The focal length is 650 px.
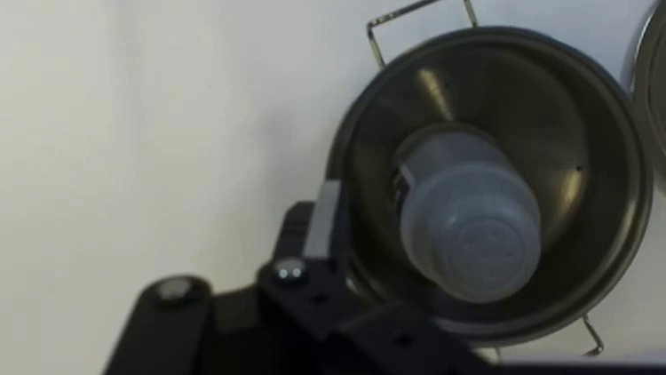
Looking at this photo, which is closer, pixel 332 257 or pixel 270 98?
pixel 332 257

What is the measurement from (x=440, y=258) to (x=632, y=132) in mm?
84

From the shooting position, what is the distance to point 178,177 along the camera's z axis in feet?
0.780

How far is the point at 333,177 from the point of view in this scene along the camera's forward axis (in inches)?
8.05

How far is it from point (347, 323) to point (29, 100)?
18.0 centimetres

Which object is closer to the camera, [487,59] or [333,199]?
[333,199]

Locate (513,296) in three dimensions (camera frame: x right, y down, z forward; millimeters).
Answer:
(59, 35, 210)

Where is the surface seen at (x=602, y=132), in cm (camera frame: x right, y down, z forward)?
(8.7, -1.7, 20.1)

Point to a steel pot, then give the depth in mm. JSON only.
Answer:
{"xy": [601, 136], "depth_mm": 202}

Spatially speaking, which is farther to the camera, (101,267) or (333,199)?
(101,267)

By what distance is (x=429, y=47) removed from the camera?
0.200m

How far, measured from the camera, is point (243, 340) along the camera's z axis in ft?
0.375

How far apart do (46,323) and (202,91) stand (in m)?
0.105

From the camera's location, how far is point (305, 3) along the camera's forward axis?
218 millimetres

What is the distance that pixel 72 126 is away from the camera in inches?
9.26

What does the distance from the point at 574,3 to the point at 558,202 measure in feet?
0.224

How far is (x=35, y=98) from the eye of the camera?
23.3cm

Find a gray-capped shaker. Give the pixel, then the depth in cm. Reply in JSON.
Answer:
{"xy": [470, 215], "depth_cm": 15.8}

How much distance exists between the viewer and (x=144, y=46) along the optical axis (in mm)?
226
